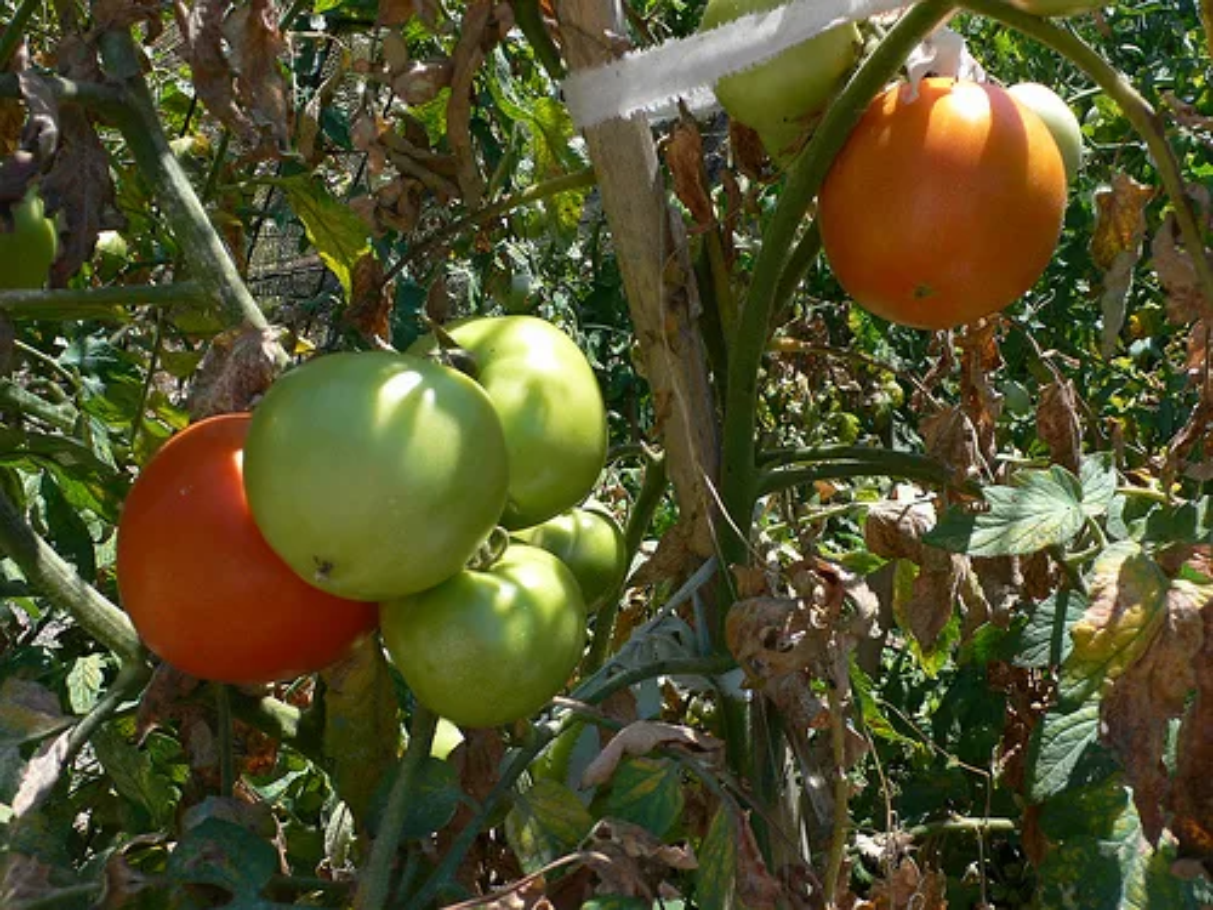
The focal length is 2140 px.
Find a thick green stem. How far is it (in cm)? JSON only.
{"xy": [175, 185], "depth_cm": 62.6}
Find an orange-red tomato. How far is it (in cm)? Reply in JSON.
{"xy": [221, 571], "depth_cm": 58.9}
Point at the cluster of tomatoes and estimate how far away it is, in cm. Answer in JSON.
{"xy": [389, 525], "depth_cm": 55.6}
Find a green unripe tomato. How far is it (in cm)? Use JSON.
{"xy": [374, 471], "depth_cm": 55.5}
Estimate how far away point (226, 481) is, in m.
0.594
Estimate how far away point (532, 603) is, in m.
0.609
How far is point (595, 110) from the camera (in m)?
0.659
